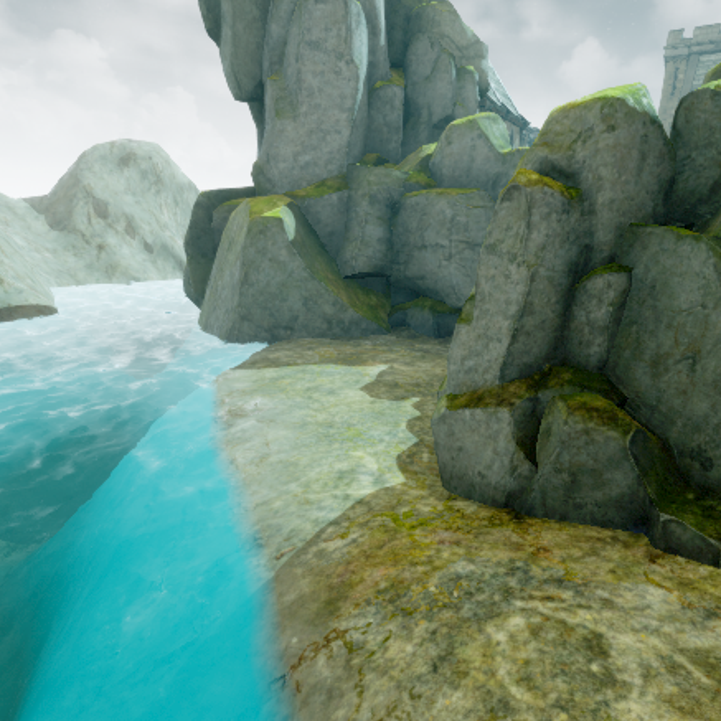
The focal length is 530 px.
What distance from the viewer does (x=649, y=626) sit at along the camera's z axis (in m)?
4.50

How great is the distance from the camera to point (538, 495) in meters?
6.99

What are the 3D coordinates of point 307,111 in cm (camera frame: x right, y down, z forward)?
(-214, -1065, 2456)

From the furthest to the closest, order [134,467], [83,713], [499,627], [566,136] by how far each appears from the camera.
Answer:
[134,467], [566,136], [83,713], [499,627]

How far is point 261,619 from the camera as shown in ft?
20.7

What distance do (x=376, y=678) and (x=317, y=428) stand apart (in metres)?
7.45

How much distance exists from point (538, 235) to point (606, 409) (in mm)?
2597

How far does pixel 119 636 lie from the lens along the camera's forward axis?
7366 mm

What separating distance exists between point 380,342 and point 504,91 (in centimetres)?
3341

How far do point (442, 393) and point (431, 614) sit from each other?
4.40 meters

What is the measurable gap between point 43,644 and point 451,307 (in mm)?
17649

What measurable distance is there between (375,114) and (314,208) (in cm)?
646

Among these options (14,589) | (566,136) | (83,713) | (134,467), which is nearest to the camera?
(83,713)

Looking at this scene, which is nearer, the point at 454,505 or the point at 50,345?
the point at 454,505

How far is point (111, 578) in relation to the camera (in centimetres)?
884

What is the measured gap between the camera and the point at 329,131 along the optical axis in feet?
81.2

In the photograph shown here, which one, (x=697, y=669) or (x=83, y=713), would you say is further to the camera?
(x=83, y=713)

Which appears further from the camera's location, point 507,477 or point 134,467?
point 134,467

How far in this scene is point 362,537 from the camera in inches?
279

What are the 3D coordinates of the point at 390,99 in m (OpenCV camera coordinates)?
(1.59, -12.35, 26.89)

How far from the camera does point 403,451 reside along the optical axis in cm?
1044

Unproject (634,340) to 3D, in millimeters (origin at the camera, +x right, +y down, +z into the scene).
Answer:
(3792, -255, 7055)

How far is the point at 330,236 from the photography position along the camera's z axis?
24417 mm
